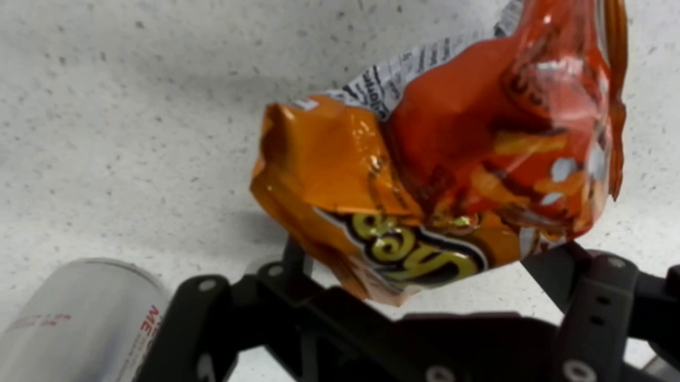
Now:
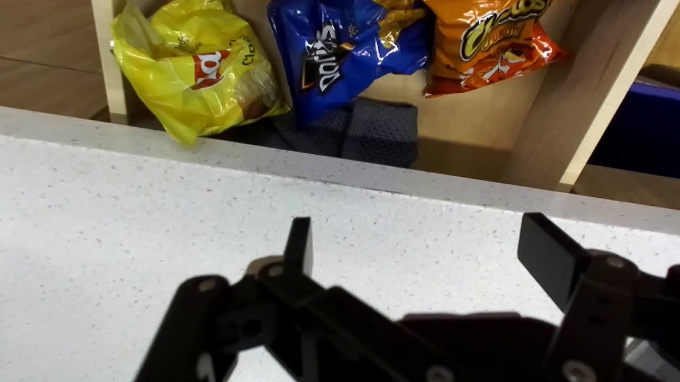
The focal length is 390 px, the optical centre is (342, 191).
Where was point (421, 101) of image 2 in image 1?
out of view
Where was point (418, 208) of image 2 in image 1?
out of view
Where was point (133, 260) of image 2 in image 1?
out of view
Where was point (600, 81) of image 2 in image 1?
out of view
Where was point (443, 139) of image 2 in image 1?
out of view
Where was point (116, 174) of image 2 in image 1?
out of view
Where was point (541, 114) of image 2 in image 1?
out of view
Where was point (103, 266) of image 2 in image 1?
out of view
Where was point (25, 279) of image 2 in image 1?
out of view
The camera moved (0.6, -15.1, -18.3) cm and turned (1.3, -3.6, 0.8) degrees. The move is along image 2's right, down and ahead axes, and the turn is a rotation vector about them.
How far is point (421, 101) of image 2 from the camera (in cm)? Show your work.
Match in image 1: out of view, so can't triangulate
Depth ≈ 37.0 cm
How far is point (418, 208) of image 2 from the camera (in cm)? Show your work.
Match in image 1: out of view, so can't triangulate
Depth ≈ 25.1 cm
